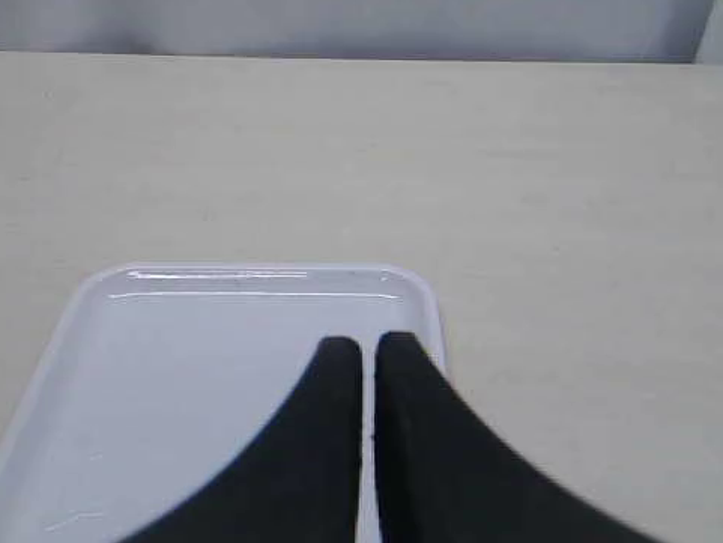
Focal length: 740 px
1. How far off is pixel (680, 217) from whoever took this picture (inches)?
around 19.7 inches
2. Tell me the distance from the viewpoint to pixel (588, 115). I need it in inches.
around 24.3 inches
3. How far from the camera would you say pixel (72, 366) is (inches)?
around 15.1 inches
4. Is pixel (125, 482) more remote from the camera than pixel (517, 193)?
no
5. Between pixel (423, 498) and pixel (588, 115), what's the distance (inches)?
around 23.4 inches
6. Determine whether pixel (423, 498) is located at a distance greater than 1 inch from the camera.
yes
